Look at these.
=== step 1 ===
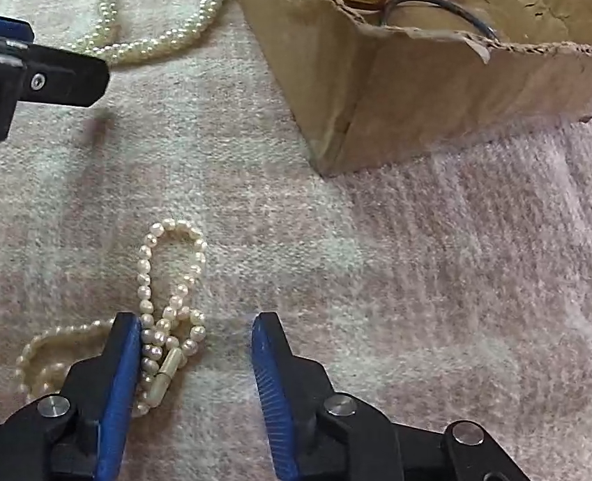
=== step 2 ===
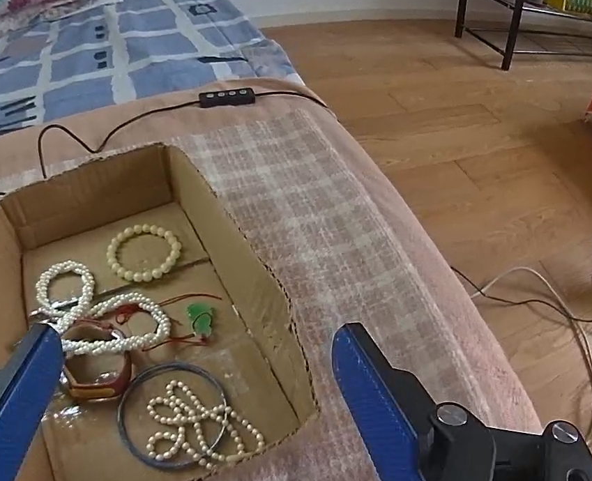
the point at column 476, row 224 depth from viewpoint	859 millimetres
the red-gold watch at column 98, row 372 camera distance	249 millimetres
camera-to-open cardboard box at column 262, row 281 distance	262 millimetres
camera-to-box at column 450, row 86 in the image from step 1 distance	111 millimetres
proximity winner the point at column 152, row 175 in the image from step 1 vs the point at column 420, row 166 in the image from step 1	the point at column 152, row 175 in the image from step 1
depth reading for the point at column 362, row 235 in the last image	351 millimetres
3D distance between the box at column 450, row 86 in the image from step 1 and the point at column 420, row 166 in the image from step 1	48 millimetres
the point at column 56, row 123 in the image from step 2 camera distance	465 millimetres
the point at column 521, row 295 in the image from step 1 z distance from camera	144 millimetres
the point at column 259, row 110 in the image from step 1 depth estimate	154 millimetres
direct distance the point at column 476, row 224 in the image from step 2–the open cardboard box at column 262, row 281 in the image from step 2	725 millimetres
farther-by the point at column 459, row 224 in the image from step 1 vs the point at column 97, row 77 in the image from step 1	23 millimetres
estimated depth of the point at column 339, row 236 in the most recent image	352 millimetres
